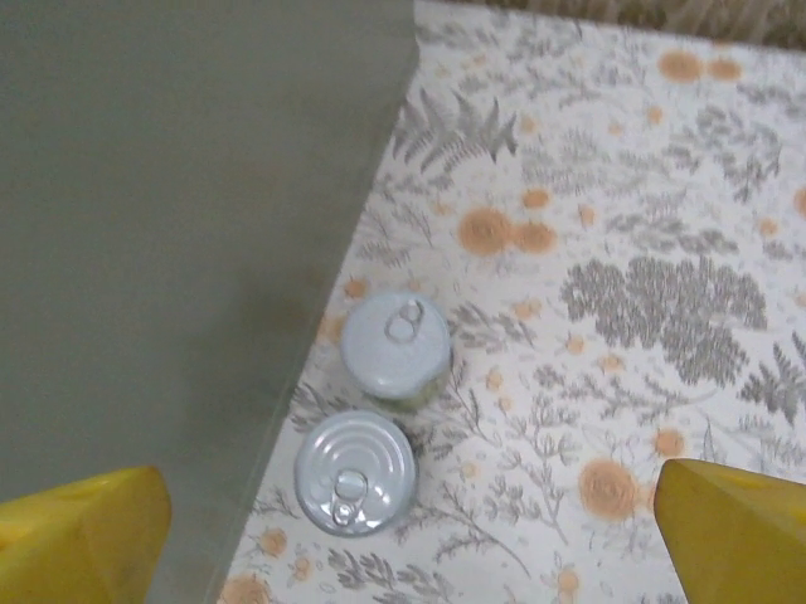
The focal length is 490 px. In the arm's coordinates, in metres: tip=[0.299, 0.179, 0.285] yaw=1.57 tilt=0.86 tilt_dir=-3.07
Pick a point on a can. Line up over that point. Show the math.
Can: at (354, 466)
Spot straight below the gripper: (443, 513)
Error right in the image ≈ -0.052 m
Error up in the image ≈ 0.027 m
Image right, in the arm's axes = (cos(yaw), sin(yaw)) = (cos(1.57), sin(1.57)) = (0.001, 1.000)
Image up, in the arm's axes = (-sin(yaw), cos(yaw)) = (-1.000, 0.001)
Move = error right · image right + error up · image up = -0.052 · (0.001, 1.000) + 0.027 · (-1.000, 0.001) = (-0.027, -0.052) m
Goal = tip + move = (0.299, 0.179) + (-0.027, -0.052) = (0.272, 0.127) m
Length of the move = √((-0.027)² + (-0.052)²) = 0.059 m
Lined up before the move (within 0.02 m)? 0.059 ≥ 0.02, so no
